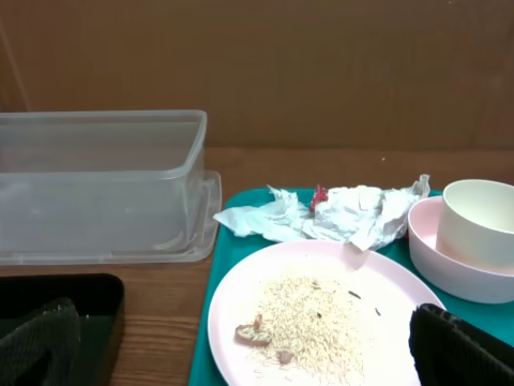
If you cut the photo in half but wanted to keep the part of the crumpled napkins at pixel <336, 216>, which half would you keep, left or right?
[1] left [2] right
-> 2
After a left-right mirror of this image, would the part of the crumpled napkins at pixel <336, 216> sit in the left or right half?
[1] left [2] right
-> 1
